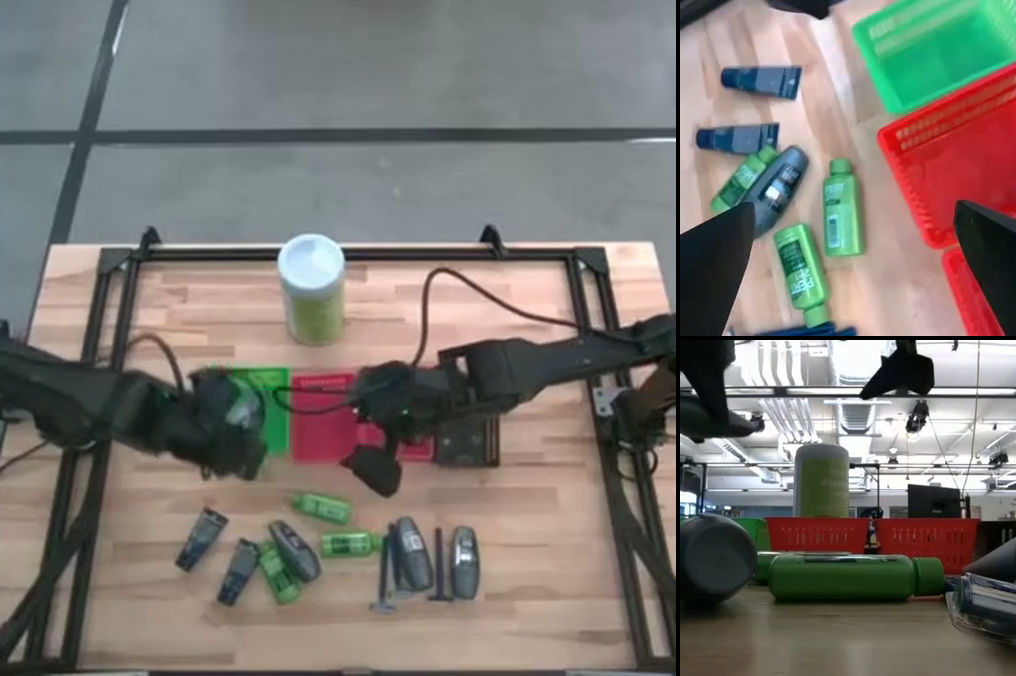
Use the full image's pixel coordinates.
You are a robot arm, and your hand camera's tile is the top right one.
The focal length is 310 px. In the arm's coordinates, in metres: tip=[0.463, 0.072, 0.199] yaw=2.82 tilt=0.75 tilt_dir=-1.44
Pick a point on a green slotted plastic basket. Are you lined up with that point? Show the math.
Green slotted plastic basket: pixel (957, 42)
Where the gripper would land if it went straight down: (924, 245)
Gap right in the image ≈ 0.053 m
Gap up in the image ≈ 0.213 m
Image right, in the arm's axes = (cos(yaw), sin(yaw)) = (cos(2.82), sin(2.82)) = (-0.949, 0.316)
Image up, in the arm's axes = (-sin(yaw), cos(yaw)) = (-0.316, -0.949)
Move = gap right * image right + gap up * image up = 0.053 * (-0.949, 0.316) + 0.213 * (-0.316, -0.949) = (-0.118, -0.185) m
New position = tip + move = (0.463, 0.072) + (-0.118, -0.185) = (0.345, -0.113) m
Distance to move = sqrt((-0.118)^2 + (-0.185)^2) = 0.219 m
Lined up (within 0.02 m)? 0.219 >= 0.02, so no
